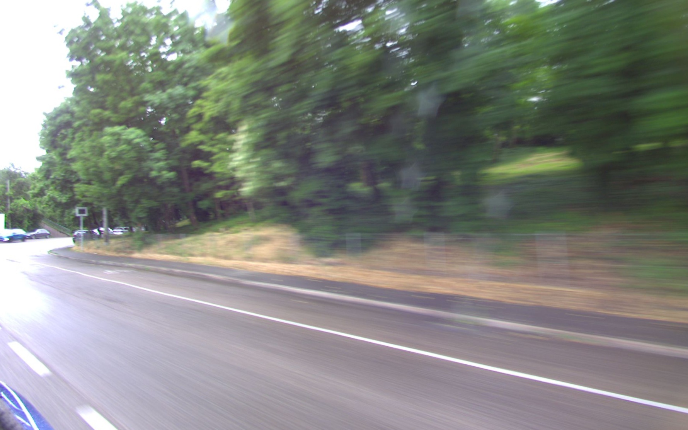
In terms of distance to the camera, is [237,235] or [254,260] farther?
[237,235]

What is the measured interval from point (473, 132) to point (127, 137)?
15786mm

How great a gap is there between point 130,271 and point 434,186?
12.4 metres

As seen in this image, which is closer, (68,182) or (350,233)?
(350,233)

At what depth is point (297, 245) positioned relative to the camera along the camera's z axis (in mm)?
13900

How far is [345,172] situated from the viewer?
35.6ft

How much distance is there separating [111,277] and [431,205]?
11.0 metres

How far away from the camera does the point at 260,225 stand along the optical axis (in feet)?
62.2

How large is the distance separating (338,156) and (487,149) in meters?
3.33

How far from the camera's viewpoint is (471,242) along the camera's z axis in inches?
389

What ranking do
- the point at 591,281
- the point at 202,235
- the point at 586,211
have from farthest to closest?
the point at 202,235
the point at 586,211
the point at 591,281

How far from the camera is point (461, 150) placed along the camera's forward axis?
872 cm

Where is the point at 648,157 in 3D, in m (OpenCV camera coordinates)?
(6.82, -1.25, 8.91)

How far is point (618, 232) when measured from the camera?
821cm

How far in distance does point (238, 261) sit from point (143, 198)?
8763mm

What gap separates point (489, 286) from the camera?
27.0ft

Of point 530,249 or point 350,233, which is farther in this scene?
point 350,233

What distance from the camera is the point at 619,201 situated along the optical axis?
9.16 metres

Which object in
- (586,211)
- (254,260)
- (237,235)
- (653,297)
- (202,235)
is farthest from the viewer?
(202,235)

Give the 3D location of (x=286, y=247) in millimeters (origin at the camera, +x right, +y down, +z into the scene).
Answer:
(-1892, 1032, 12607)

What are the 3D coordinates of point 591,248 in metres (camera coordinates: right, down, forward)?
(5.01, 0.67, 8.00)

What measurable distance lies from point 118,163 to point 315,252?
43.1ft

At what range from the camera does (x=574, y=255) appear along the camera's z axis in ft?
26.3
